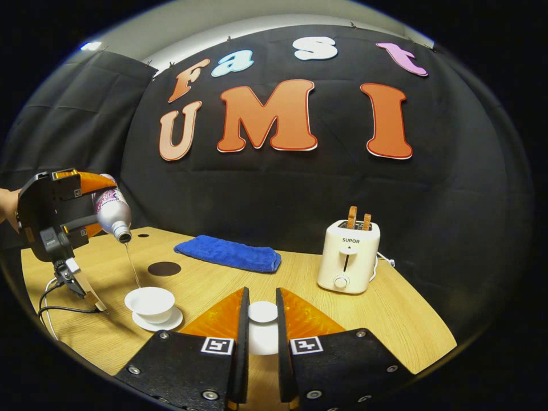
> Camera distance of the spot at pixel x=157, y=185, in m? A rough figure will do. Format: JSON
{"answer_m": 0.78}
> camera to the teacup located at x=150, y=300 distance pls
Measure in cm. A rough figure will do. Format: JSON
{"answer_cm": 19}
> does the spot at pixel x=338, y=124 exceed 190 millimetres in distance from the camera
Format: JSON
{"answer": true}
